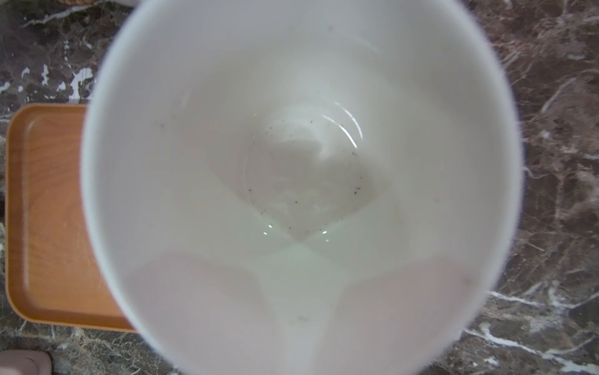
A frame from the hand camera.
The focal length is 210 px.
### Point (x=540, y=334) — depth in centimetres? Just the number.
20.9

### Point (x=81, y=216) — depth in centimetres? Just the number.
23.4

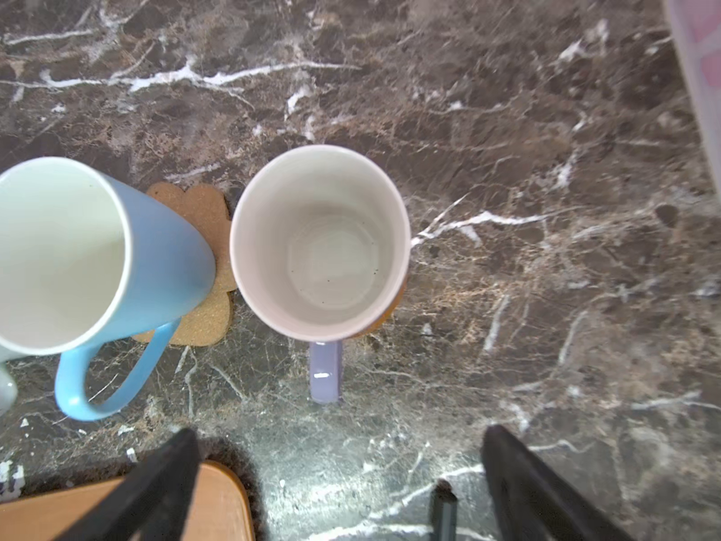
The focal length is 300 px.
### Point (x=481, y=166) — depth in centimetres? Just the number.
24.3

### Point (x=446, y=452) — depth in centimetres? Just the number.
22.8

